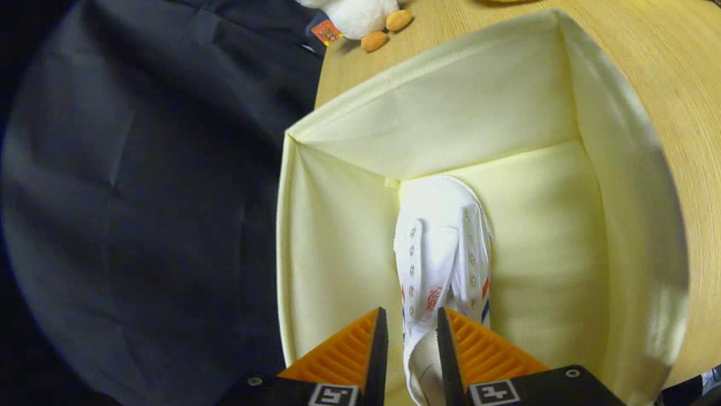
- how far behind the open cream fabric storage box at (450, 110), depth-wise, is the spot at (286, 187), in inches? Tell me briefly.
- Estimated 1.0 inches.
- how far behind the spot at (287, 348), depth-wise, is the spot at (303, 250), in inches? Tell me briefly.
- Estimated 1.5 inches.
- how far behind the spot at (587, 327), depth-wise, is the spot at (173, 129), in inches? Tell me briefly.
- Estimated 17.7 inches.
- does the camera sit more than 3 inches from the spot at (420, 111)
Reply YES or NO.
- YES
